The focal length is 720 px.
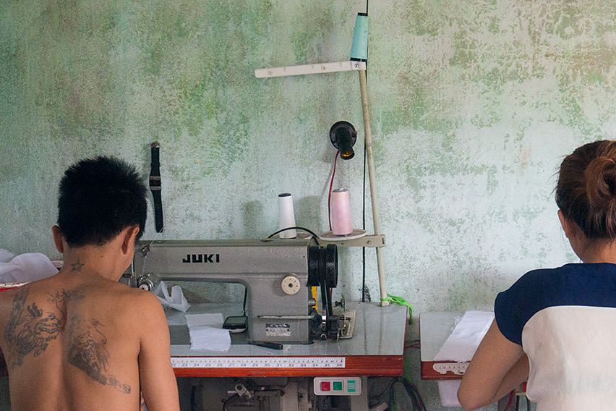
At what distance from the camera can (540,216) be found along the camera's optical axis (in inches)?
104

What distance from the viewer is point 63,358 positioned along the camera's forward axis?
1.54 meters

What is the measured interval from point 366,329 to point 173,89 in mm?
1181

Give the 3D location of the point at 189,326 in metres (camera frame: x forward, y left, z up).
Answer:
(2.41, 0.39, -0.40)

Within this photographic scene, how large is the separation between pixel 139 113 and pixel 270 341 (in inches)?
43.7

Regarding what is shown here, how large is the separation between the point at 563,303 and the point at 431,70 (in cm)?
141

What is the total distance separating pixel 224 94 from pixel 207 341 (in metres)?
0.98

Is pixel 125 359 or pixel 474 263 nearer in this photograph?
pixel 125 359

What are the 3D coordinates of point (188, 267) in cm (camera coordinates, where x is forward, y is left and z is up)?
(222, 36, -19)

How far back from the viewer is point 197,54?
9.00ft

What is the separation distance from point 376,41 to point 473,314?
3.48 ft

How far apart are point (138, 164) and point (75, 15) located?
612mm

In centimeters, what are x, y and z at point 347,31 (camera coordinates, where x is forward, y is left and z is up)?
(265, -15, 64)

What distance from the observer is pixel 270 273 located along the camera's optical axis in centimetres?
219

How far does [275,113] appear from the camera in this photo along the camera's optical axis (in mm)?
2730

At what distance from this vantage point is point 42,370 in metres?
1.54

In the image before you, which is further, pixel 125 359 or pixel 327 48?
pixel 327 48

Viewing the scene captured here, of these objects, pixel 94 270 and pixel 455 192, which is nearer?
pixel 94 270

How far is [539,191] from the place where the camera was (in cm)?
262

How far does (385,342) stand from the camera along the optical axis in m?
2.21

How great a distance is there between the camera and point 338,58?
8.73ft
